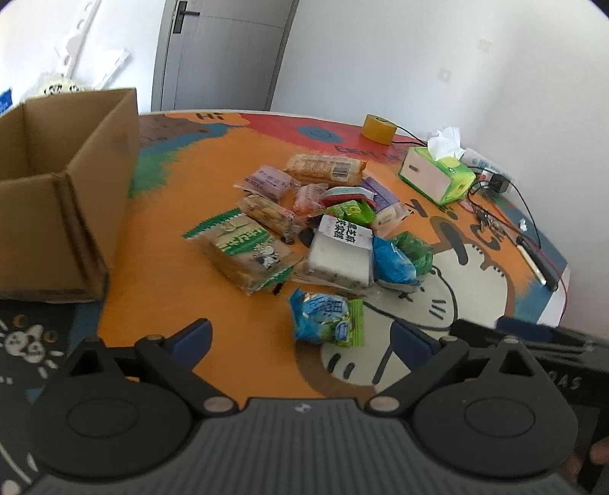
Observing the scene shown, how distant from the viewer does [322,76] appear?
4.372ft

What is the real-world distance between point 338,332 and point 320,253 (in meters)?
0.070

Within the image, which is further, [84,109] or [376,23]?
[376,23]

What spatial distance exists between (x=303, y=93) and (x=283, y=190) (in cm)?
152.0

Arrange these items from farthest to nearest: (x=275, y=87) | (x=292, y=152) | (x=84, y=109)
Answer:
(x=275, y=87)
(x=292, y=152)
(x=84, y=109)

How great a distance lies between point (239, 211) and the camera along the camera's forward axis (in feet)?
0.797

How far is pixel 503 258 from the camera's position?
1.185ft

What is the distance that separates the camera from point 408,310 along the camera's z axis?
0.230m

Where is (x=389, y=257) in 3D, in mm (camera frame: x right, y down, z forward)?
(74, 3, 230)

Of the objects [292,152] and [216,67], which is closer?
[292,152]

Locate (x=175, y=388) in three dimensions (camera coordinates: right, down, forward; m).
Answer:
(-0.033, 0.036, 0.063)

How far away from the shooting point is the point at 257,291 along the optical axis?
0.670ft

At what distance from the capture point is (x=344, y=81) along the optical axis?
1.195m

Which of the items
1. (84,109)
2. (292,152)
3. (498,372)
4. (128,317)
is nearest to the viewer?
(498,372)

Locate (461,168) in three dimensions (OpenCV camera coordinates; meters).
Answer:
(0.277, -0.149, 0.418)

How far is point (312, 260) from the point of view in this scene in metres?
0.214

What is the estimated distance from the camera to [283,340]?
18.0cm

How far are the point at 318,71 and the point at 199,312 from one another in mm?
1588

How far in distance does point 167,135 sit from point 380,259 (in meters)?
0.359

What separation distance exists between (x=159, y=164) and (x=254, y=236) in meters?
0.185

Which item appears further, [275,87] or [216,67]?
[275,87]

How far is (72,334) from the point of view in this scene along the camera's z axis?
13.2cm

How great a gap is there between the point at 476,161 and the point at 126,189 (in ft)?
2.787
